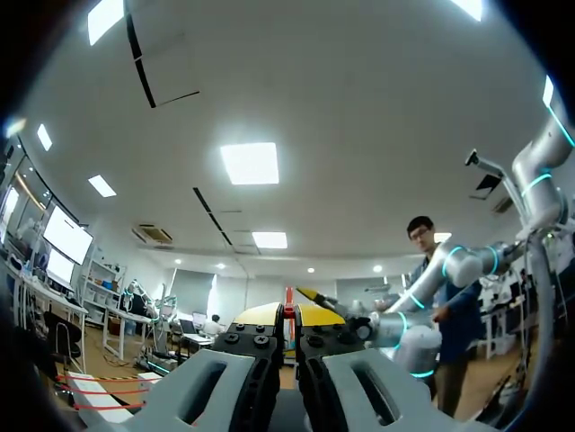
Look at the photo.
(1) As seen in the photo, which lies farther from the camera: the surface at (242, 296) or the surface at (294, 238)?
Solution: the surface at (242, 296)
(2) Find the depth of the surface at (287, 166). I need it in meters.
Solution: 2.04 metres
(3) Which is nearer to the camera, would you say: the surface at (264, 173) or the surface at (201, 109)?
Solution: the surface at (201, 109)
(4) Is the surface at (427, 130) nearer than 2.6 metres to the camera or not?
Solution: yep
